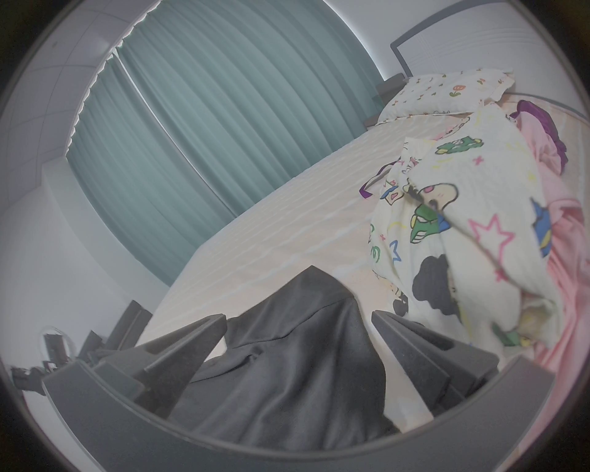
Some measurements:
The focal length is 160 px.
point (x=260, y=156) or point (x=429, y=206) in front ... Point (x=429, y=206).
shallower of point (x=197, y=268) and point (x=344, y=172) ... Point (x=344, y=172).
front-most of point (x=371, y=161), point (x=265, y=382) ... Point (x=265, y=382).
point (x=229, y=162) z-depth ... 116.5 cm.
line length point (x=260, y=156) to point (x=229, y=162) ... 26.1 cm.
